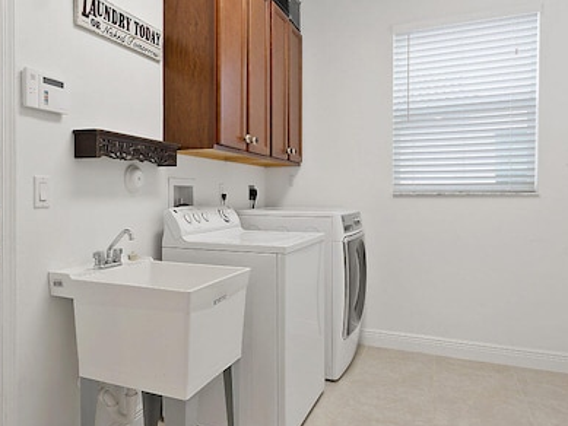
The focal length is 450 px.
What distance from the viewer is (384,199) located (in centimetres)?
337

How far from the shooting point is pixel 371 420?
2.34m

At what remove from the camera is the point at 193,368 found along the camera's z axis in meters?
1.47

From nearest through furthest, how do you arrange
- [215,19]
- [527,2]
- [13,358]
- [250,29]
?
1. [13,358]
2. [215,19]
3. [250,29]
4. [527,2]

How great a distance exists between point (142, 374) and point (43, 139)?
2.90 feet

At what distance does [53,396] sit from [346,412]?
144 centimetres

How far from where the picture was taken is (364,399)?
257 cm

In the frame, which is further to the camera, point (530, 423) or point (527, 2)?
point (527, 2)

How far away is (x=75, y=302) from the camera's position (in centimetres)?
156

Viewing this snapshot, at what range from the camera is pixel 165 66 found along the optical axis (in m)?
2.20

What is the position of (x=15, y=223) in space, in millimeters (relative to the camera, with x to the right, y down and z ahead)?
(-887, 36, 1397)

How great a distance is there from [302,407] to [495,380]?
1354 millimetres

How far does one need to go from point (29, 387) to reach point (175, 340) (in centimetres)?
56

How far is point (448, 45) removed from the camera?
10.4 ft

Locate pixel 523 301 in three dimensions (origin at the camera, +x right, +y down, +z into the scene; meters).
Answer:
(1.53, 0.56, 3.14)

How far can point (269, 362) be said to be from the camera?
6.56 feet

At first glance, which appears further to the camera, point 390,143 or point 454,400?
point 390,143

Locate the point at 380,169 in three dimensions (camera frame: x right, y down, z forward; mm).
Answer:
(687, -324, 3365)

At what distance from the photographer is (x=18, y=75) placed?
1377 mm

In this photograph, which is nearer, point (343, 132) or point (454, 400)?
point (454, 400)

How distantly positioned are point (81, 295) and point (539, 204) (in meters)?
2.81

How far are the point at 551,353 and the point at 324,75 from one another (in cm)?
239

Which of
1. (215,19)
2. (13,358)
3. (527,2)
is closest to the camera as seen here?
(13,358)
